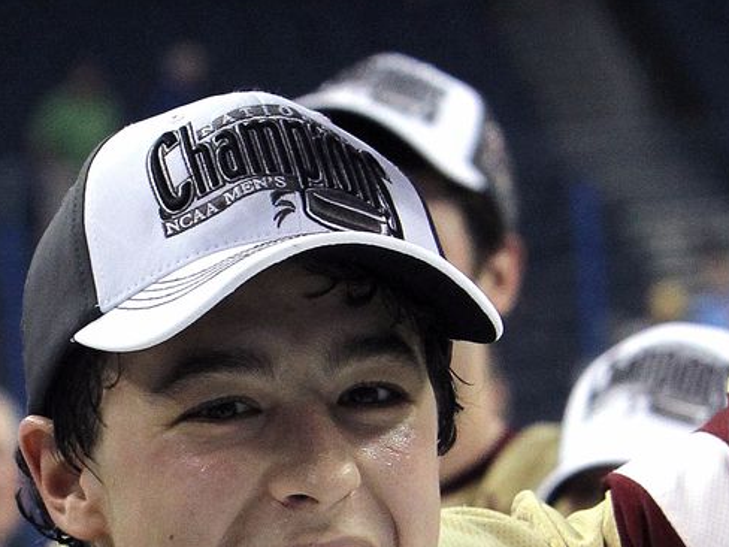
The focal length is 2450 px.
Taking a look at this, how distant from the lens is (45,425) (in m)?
1.73

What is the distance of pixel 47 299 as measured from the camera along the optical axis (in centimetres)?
173

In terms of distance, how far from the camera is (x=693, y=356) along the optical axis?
9.61 feet

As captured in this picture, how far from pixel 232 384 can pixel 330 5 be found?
13.2 metres

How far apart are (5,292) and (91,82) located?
251cm

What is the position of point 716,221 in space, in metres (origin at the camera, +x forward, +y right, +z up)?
(12.40, 1.77, 0.26)

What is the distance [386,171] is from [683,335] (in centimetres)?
128

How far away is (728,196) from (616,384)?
10513 mm

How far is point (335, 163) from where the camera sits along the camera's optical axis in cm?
171

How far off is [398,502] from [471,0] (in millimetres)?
13432

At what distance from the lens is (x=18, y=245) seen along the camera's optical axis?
9533 millimetres

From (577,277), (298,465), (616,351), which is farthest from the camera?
(577,277)

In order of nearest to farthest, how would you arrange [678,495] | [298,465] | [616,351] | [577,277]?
1. [298,465]
2. [678,495]
3. [616,351]
4. [577,277]

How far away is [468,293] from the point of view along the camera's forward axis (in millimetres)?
1670

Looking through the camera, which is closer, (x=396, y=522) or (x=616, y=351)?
(x=396, y=522)

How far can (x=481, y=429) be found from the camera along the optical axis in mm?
3051

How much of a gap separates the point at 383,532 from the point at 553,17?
45.2 feet

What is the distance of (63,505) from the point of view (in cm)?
174

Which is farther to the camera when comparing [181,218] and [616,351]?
[616,351]

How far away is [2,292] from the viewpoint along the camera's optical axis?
9819 millimetres

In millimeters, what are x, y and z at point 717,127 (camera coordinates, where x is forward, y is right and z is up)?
(13867, 1991, 821)

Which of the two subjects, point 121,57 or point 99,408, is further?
point 121,57

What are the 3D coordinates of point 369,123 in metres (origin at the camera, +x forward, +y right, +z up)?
(3.12, 0.01, 0.19)
